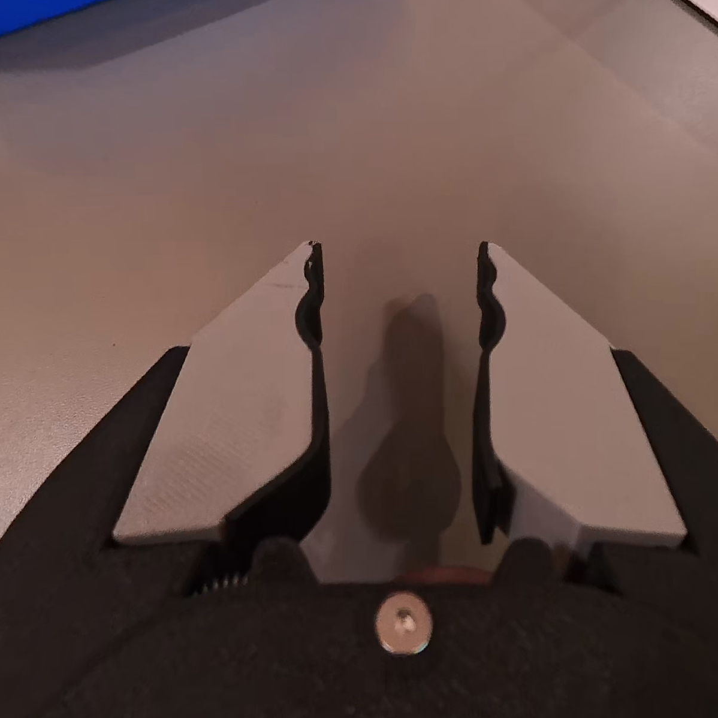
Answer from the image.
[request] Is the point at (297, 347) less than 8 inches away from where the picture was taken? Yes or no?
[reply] yes
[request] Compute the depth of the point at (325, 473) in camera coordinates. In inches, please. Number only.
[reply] 3.2
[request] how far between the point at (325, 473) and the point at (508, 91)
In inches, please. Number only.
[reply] 8.4
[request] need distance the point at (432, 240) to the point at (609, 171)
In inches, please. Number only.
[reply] 3.5
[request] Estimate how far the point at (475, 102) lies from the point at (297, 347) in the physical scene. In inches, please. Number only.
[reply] 7.2
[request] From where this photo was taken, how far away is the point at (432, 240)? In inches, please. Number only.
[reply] 7.5
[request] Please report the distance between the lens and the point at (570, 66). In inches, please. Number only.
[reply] 8.5
